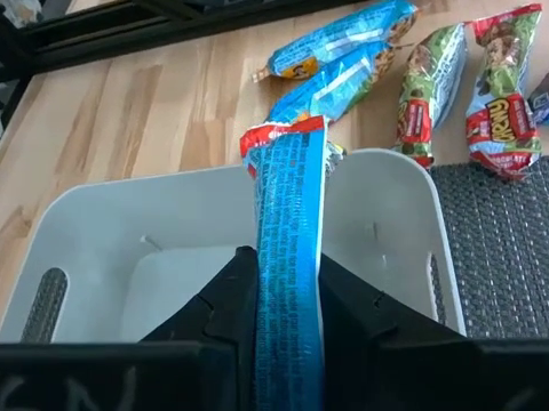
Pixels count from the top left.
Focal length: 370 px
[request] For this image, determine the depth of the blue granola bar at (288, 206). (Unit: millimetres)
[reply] Estimated at 94 millimeters.
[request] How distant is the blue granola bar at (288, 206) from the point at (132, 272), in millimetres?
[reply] 190 millimeters or so.
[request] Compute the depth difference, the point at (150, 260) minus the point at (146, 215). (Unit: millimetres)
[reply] Looks like 38 millimeters.
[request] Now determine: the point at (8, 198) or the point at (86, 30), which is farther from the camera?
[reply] The point at (86, 30), I'd say.
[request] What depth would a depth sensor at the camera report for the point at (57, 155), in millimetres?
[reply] Approximately 342 millimeters.
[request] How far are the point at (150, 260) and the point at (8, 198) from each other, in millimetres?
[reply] Roughly 190 millimeters in a straight line.
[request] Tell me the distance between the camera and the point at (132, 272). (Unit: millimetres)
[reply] About 249 millimeters.
